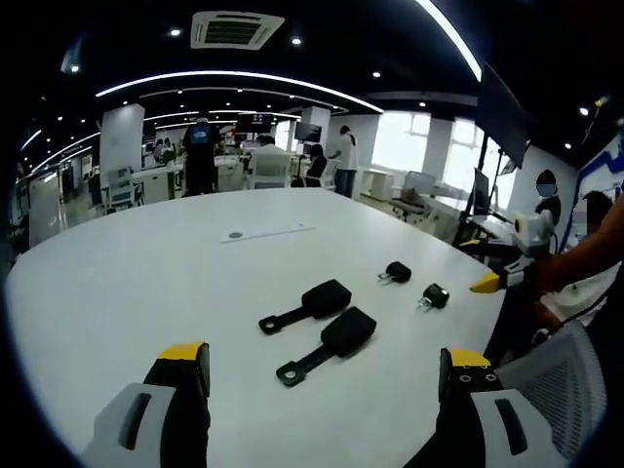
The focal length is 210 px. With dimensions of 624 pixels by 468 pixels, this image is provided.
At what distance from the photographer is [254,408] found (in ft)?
0.586

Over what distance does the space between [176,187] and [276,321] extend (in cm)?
335.3

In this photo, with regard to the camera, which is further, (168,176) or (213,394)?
(168,176)

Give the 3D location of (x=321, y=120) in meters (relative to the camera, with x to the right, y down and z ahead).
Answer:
(-0.031, -3.981, 5.364)

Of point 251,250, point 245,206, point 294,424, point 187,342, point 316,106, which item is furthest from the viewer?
point 316,106

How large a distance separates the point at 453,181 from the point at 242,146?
4037mm

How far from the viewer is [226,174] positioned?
2.821m

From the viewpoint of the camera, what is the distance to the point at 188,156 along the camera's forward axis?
2.089 metres

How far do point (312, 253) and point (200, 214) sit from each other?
51.0 centimetres

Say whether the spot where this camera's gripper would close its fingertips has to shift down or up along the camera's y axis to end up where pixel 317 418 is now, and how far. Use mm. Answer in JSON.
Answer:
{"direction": "down", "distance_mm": 132}

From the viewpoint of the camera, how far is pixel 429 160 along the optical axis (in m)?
3.731

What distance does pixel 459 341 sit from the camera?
0.292 meters

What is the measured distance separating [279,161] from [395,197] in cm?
167.9

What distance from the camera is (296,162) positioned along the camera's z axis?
3685 mm

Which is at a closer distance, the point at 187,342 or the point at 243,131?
the point at 187,342

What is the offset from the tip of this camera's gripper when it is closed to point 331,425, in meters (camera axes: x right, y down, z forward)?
(0.006, 0.138, 0.056)

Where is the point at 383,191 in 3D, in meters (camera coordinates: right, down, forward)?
(1.304, -1.273, 4.126)

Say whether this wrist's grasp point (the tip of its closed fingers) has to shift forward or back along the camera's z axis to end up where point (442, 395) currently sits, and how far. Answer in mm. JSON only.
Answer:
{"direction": "back", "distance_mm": 50}

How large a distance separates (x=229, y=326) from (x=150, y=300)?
0.182 meters

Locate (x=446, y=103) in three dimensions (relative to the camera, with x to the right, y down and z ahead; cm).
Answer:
(250.0, -298.7, 280.5)

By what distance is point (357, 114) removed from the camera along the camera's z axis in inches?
200.20

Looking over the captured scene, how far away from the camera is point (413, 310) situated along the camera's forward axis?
1.203 ft

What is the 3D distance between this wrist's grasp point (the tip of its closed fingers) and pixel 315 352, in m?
0.166

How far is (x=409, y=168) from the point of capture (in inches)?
164.71

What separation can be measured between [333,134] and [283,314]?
6.737 m

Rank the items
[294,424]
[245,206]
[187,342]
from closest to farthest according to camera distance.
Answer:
[294,424] < [187,342] < [245,206]

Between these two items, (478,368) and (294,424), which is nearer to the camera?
(478,368)
